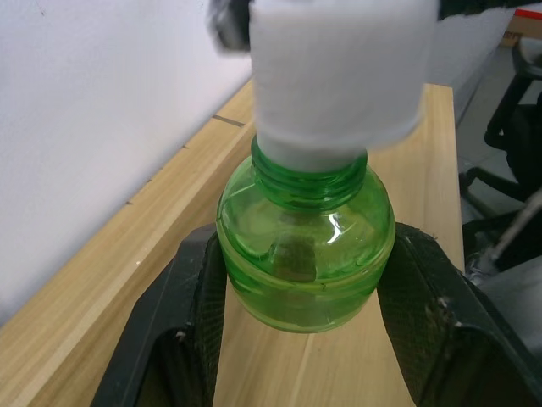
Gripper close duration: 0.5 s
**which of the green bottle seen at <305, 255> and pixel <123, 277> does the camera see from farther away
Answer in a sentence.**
Seen from the camera, of the green bottle seen at <305, 255> and pixel <123, 277> the further one is pixel <123, 277>.

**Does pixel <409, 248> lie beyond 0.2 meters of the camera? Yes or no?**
no

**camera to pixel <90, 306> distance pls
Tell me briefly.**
In camera coordinates, pixel <90, 306> has a depth of 0.234 meters.

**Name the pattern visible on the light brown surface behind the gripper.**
Wood grain

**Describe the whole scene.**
Black gripper fingers hold a translucent green bottle, with a blurry white object at its top. Behind it is a light wooden surface beside a pale wall. Part of a black chair is visible at the right edge.

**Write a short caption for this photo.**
Gripper holding a green bottle

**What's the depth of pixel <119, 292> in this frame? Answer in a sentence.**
From where the picture was taken, pixel <119, 292> is about 0.244 meters away.

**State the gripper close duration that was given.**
The gripper close duration is 0.5 s.

